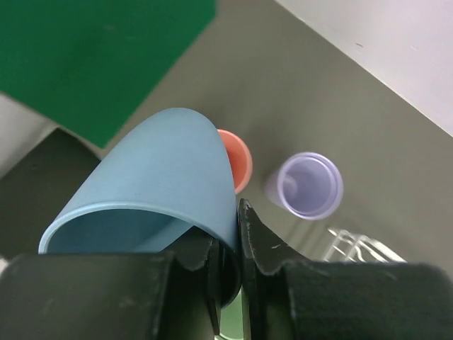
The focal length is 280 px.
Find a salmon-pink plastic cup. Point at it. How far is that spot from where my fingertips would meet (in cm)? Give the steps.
Where the fingertips would meet: pixel (231, 206), depth: about 14.9 cm
Salmon-pink plastic cup: pixel (239, 156), depth: about 36.9 cm
Forward = object depth - fingertip depth = 36.9 - 14.9 = 22.0 cm
Right of the fingertips: about 1.2 cm
Down from the fingertips: about -3.8 cm
Total distance = sqrt(forward^2 + right^2 + down^2) = sqrt(22.0^2 + 1.2^2 + (-3.8)^2) = 22.4 cm
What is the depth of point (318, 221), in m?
0.491
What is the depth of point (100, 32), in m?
0.298
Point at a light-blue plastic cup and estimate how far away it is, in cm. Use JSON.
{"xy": [163, 183], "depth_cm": 10.0}
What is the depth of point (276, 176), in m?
0.382
